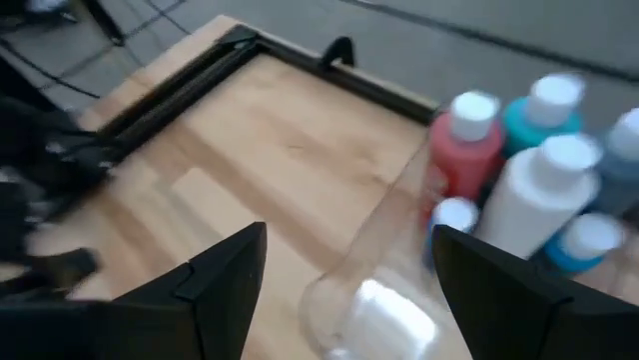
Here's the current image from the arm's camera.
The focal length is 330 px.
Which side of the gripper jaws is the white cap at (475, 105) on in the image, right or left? right
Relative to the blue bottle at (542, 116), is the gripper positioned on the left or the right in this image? left
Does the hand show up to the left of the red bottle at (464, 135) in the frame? yep
